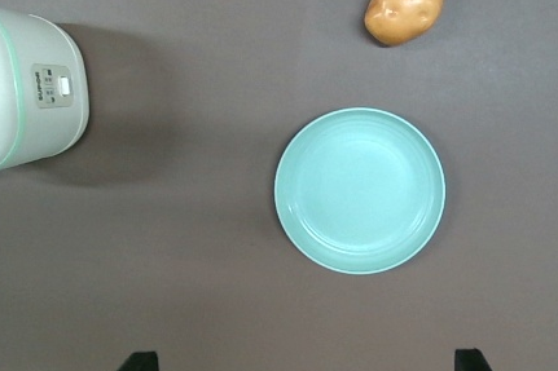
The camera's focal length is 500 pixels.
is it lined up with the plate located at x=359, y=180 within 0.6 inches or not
no

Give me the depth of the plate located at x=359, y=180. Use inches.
23.4 inches

